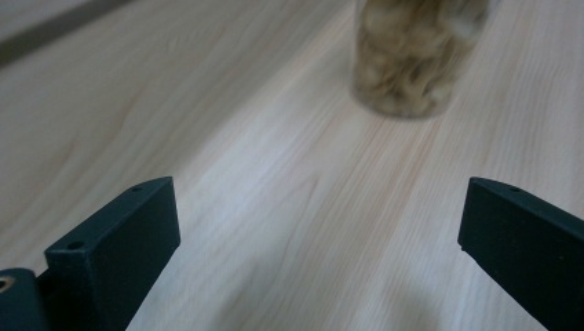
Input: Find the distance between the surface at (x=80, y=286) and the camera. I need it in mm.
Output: 57 millimetres
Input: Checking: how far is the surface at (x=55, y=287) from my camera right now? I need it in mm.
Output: 56 millimetres
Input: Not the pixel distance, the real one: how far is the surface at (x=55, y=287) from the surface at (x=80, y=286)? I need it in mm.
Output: 4 millimetres
